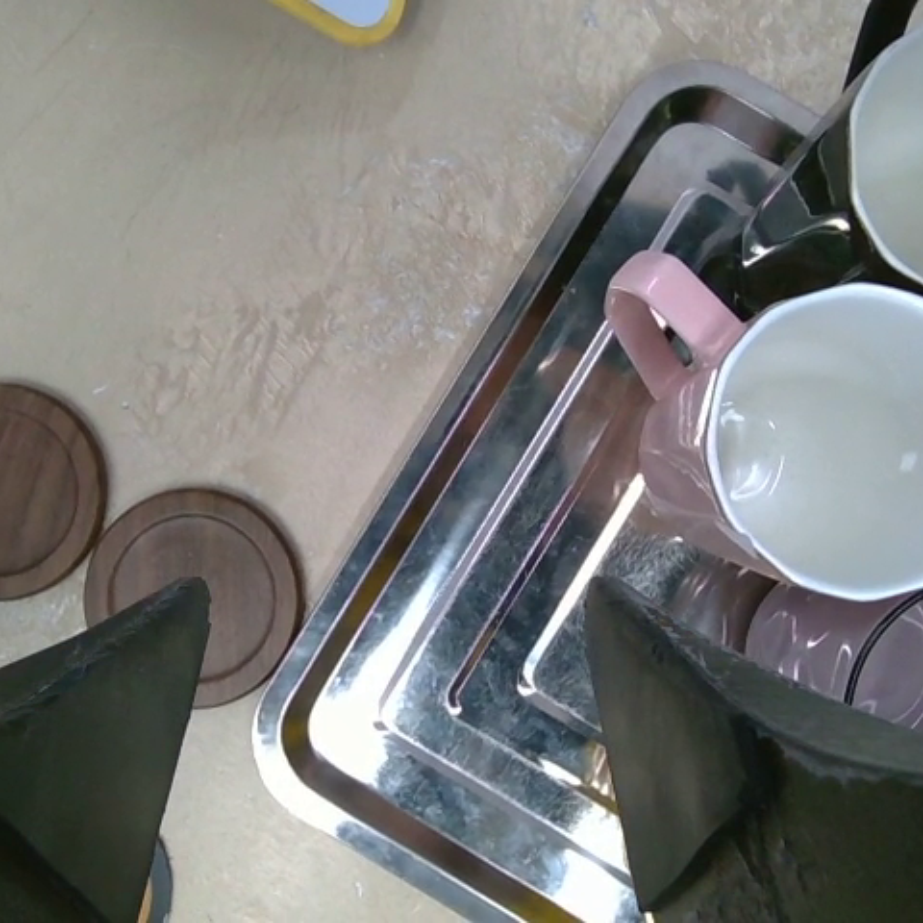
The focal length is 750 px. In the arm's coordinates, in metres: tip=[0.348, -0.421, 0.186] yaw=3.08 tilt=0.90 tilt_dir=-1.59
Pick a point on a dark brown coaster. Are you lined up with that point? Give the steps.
Dark brown coaster: pixel (0, 470)
Spot straight below the gripper: (431, 556)
Offset right in the image ≈ -0.178 m
Offset up in the image ≈ 0.035 m
Image right, in the arm's axes = (cos(yaw), sin(yaw)) = (cos(3.08), sin(3.08)) = (-0.998, 0.062)
Image up, in the arm's axes = (-sin(yaw), cos(yaw)) = (-0.062, -0.998)
Move = offset right × image right + offset up × image up = -0.178 × (-0.998, 0.062) + 0.035 × (-0.062, -0.998) = (0.175, -0.046) m
Goal = tip + move = (0.348, -0.421) + (0.175, -0.046) = (0.523, -0.467) m
Distance to move = √(0.175² + (-0.046)²) = 0.181 m
Lined up (within 0.02 m)? 0.181 ≥ 0.02, so no
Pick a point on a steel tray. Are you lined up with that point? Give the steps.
Steel tray: pixel (429, 716)
Spot straight below the gripper: (431, 556)
Offset right in the image ≈ -0.001 m
Offset up in the image ≈ -0.066 m
Image right, in the arm's axes = (cos(yaw), sin(yaw)) = (cos(3.08), sin(3.08)) = (-0.998, 0.062)
Image up, in the arm's axes = (-sin(yaw), cos(yaw)) = (-0.062, -0.998)
Move = offset right × image right + offset up × image up = -0.001 × (-0.998, 0.062) + (-0.066) × (-0.062, -0.998) = (0.005, 0.066) m
Goal = tip + move = (0.348, -0.421) + (0.005, 0.066) = (0.353, -0.355) m
Distance to move = √(0.005² + 0.066²) = 0.066 m
Lined up (within 0.02 m)? 0.066 ≥ 0.02, so no
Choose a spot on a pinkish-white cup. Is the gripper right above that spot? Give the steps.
Pinkish-white cup: pixel (831, 447)
Spot straight below the gripper: (431, 556)
Offset right in the image ≈ 0.128 m
Offset up in the image ≈ 0.037 m
Image right, in the arm's axes = (cos(yaw), sin(yaw)) = (cos(3.08), sin(3.08)) = (-0.998, 0.062)
Image up, in the arm's axes = (-sin(yaw), cos(yaw)) = (-0.062, -0.998)
Move = offset right × image right + offset up × image up = 0.128 × (-0.998, 0.062) + 0.037 × (-0.062, -0.998) = (-0.130, -0.029) m
Goal = tip + move = (0.348, -0.421) + (-0.130, -0.029) = (0.218, -0.450) m
Distance to move = √((-0.130)² + (-0.029)²) = 0.133 m
Lined up (within 0.02 m)? 0.133 ≥ 0.02, so no
